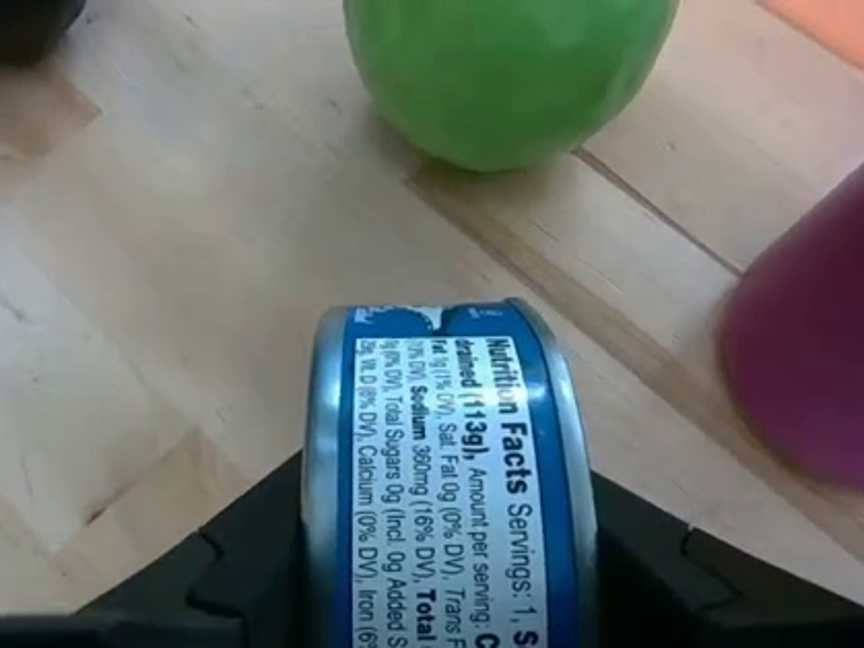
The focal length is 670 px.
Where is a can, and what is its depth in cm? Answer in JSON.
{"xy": [446, 471], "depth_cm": 7.8}
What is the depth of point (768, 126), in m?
0.20
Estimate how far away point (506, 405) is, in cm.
8.3
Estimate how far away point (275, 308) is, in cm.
17.7
